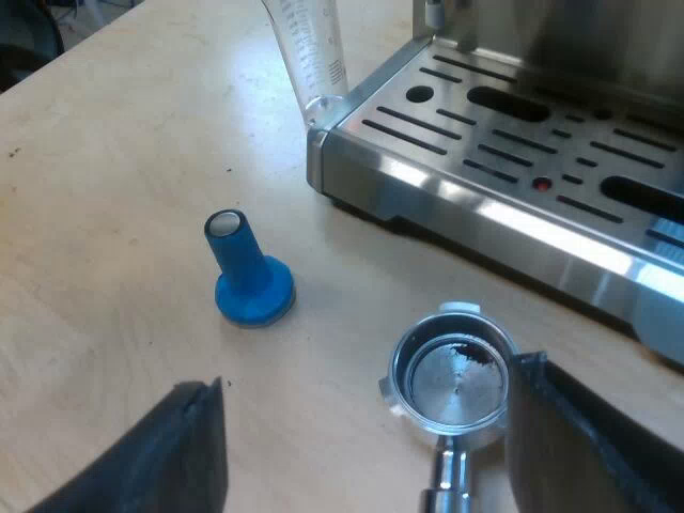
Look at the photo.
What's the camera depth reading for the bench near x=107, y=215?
50.5 cm
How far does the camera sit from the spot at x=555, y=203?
35.7 cm
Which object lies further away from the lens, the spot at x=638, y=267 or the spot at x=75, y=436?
The spot at x=75, y=436
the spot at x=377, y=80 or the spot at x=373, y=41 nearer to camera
The spot at x=377, y=80
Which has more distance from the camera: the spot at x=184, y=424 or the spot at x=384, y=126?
The spot at x=384, y=126
